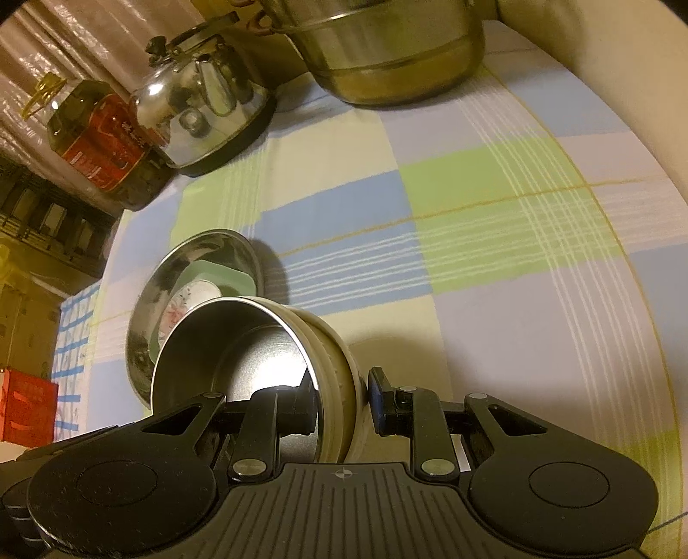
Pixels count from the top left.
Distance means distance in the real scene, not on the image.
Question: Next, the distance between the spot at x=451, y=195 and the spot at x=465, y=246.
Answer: 5.9cm

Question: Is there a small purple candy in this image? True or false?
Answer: False

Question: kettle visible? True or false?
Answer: True

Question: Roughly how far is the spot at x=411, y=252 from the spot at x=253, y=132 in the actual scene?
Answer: 34.9cm

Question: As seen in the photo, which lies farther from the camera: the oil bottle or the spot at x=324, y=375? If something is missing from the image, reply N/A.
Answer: The oil bottle

